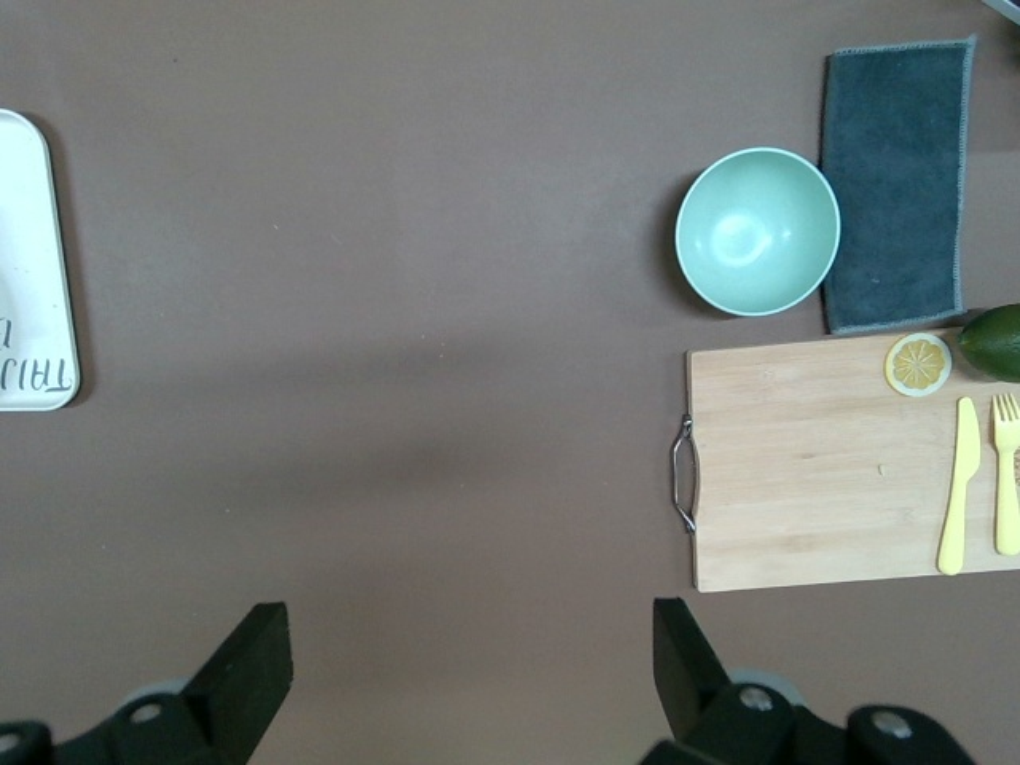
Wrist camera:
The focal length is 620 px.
Q1. Guess how far the lemon slice at column 918, row 362 is from the lens.
A1. ~55.0 centimeters

Q2. Is the green bowl more than 6 centimeters in width? Answer yes or no.
A2. yes

Q3. check: width of the lemon slice at column 918, row 362 < 2.7 centimeters? Answer yes or no.
A3. no

Q4. How far back from the lens is the green bowl?
A4. ~53.1 centimeters

Q5. The lemon slice at column 918, row 362 to the green bowl at column 759, row 215, how far?
A5. ~19.8 centimeters

